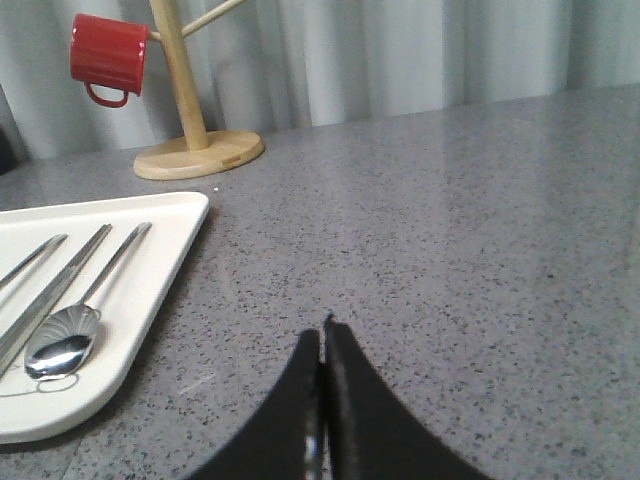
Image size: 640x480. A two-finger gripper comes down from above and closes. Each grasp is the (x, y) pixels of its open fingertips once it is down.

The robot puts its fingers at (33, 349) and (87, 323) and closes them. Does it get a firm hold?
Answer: No

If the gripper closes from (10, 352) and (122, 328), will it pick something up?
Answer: Yes

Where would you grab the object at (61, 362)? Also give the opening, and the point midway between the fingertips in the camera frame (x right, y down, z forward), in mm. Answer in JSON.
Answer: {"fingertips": [[9, 355], [121, 330]], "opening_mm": 58, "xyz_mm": [-138, 63, 273]}

